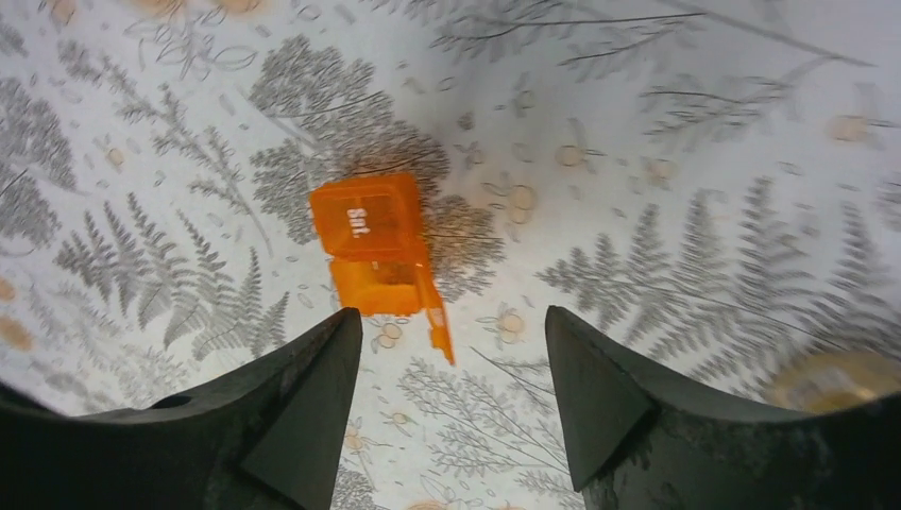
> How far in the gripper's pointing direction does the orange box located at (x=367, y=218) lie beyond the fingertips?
0.046 m.
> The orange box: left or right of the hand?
Left.
